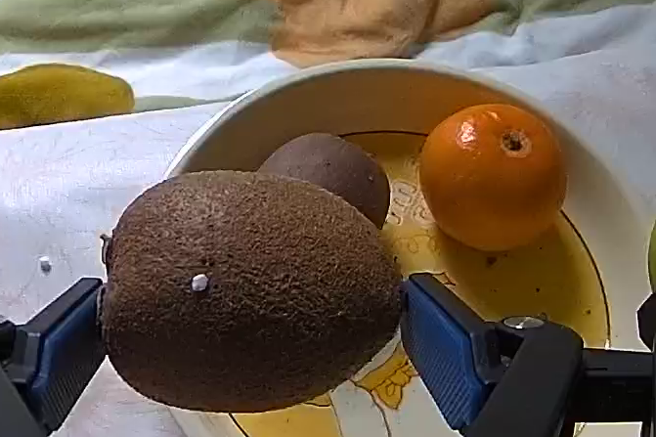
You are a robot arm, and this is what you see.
Between saying the orange at pixel (493, 169) is on the photo's right and saying it is on the photo's left, which is the mistake, the second or the first? the second
Which is nearer to bumping into the bottom border of the picture: the orange at pixel (493, 169) or the brown kiwi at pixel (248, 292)? the brown kiwi
If the only one of the orange at pixel (493, 169) and the brown kiwi left unmoved is the one nearest the lens, is the orange at pixel (493, 169) left unmoved? no
If a cord tied at the lens exactly reached the orange at pixel (493, 169), would it be too short for the brown kiwi? no
To carry something from the brown kiwi over to the orange at pixel (493, 169), which direction in the camera image does the arm travel, right or left? right
